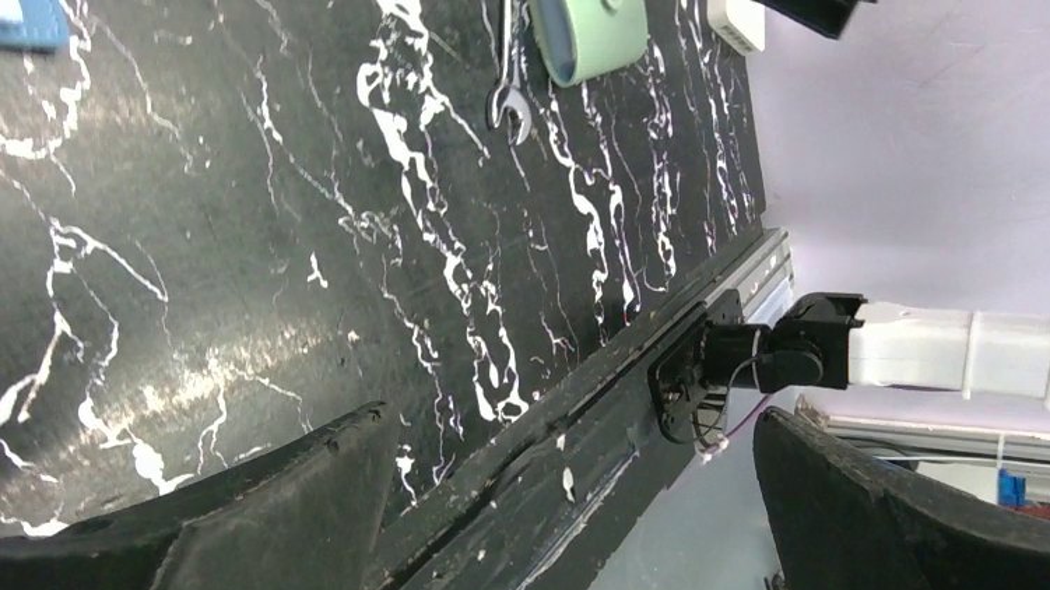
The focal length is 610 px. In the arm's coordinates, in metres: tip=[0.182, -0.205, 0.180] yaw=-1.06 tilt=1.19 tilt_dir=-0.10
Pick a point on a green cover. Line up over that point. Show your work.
Green cover: pixel (590, 31)
Spot straight below the gripper: (236, 382)
Offset right in the picture ≈ 0.209 m
Offset up in the picture ≈ 0.220 m
Picture right, in the arm's axes = (cos(yaw), sin(yaw)) = (cos(-1.06), sin(-1.06)) = (0.489, -0.872)
Picture up, in the arm's axes = (-sin(yaw), cos(yaw)) = (0.872, 0.489)
Move = offset right × picture right + offset up × picture up = 0.209 × (0.489, -0.872) + 0.220 × (0.872, 0.489) = (0.294, -0.075) m
New position = tip + move = (0.182, -0.205) + (0.294, -0.075) = (0.476, -0.280) m
Length of the move = √(0.294² + (-0.075)²) = 0.303 m
Lined up before moving (within 0.02 m)? 0.303 ≥ 0.02, so no
